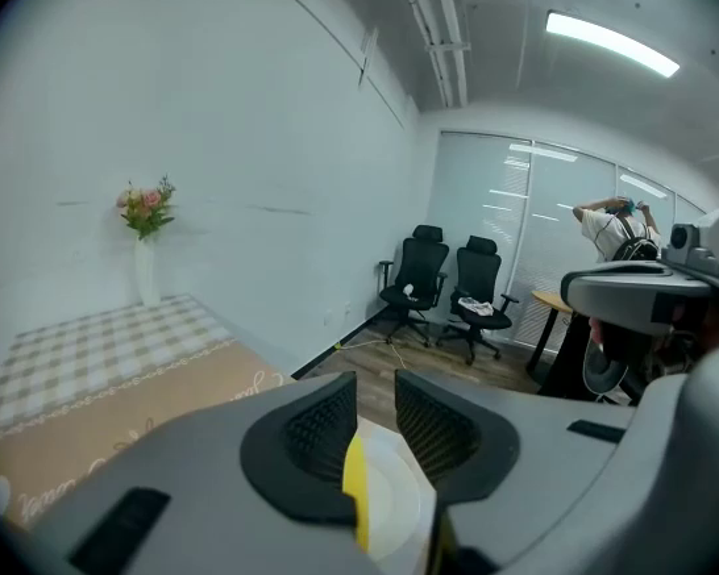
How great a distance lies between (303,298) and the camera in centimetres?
110.8

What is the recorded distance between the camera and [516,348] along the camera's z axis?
5.793 feet

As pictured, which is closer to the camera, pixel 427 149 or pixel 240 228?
pixel 240 228

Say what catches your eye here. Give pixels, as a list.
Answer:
- corn cob [356,478]

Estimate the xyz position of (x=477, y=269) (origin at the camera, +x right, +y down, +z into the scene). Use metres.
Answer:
(1.148, -0.174, 1.756)

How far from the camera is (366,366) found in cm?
143.4

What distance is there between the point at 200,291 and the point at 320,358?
980 mm

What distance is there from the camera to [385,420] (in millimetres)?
1015

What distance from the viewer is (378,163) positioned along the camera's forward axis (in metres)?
1.342

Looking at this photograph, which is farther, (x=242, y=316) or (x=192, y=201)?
(x=242, y=316)

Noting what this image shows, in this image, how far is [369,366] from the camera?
4.716 ft

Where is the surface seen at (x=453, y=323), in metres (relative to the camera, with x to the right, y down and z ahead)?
(1.058, 0.411, 2.102)

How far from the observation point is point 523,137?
1.364 meters

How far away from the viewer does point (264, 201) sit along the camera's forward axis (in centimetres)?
73.2

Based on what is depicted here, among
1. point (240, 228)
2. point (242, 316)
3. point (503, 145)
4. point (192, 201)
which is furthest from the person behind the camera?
point (503, 145)

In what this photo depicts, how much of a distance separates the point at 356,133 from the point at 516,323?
2.355 metres

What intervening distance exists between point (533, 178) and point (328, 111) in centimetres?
205.2

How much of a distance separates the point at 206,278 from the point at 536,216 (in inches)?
102.62
